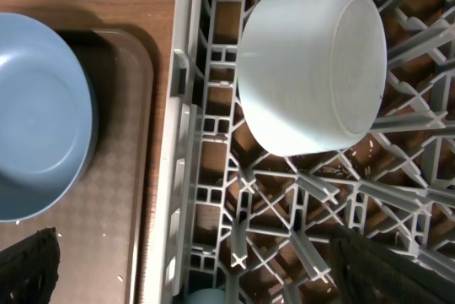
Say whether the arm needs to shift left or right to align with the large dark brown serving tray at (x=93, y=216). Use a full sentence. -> To grasp the large dark brown serving tray at (x=93, y=216), the jaws have to slide left.
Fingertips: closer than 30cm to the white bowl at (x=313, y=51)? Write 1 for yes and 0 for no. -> 1
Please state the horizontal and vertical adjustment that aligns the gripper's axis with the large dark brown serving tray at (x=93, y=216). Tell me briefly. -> It's 10.5cm left and 12.0cm down in the gripper's frame.
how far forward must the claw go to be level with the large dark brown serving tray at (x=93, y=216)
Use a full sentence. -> Along where the gripper points, the separation between its tips and the large dark brown serving tray at (x=93, y=216) is 17.1cm.
